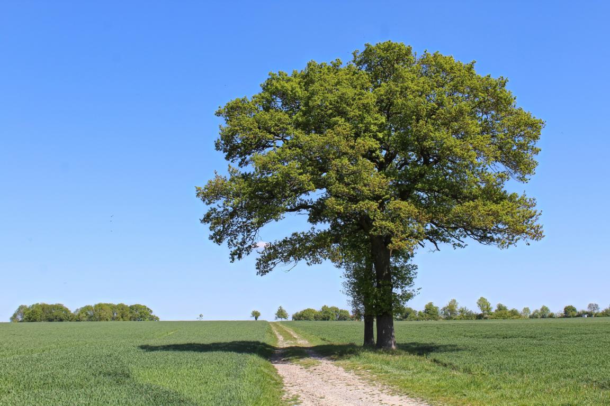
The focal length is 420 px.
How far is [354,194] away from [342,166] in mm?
1591

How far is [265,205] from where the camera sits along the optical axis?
2298 cm

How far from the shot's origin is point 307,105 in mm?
24594

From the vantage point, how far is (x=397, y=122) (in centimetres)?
2356

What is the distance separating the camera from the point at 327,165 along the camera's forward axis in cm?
2275

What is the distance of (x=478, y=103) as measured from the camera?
949 inches

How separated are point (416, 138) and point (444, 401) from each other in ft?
47.2

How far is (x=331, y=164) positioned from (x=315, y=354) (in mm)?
11902

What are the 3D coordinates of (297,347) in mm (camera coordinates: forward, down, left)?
(33375, 11571, 613)

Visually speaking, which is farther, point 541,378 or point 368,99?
point 368,99

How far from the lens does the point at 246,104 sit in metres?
26.1

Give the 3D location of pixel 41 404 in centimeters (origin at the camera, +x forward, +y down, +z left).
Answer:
(1098, 531, 694)

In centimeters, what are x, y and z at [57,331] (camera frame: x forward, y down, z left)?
(6962, 2140, 4126)

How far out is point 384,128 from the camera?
78.6 ft

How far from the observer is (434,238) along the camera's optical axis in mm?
24938

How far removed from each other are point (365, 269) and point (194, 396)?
62.5ft

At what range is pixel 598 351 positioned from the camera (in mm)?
24734

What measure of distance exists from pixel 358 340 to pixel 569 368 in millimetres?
25933

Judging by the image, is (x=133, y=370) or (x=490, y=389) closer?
(x=490, y=389)

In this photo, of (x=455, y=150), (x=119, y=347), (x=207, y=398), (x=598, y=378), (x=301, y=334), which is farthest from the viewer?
(x=301, y=334)

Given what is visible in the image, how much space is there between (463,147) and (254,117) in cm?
1202

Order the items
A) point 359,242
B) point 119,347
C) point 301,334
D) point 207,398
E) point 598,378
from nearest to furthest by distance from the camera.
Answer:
point 207,398, point 598,378, point 359,242, point 119,347, point 301,334

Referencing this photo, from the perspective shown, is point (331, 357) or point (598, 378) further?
point (331, 357)
